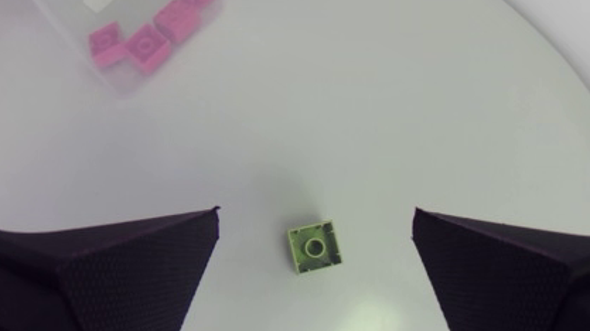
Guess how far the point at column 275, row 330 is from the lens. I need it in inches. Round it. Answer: It's about 11 in away.
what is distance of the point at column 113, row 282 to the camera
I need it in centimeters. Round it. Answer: Somewhere near 5 cm.
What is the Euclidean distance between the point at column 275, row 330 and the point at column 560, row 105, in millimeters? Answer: Looks like 597 mm.
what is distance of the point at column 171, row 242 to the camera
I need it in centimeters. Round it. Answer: It's about 8 cm away.
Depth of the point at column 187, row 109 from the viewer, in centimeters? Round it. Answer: 40 cm or so.
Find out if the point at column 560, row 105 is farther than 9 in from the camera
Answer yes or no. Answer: Yes.
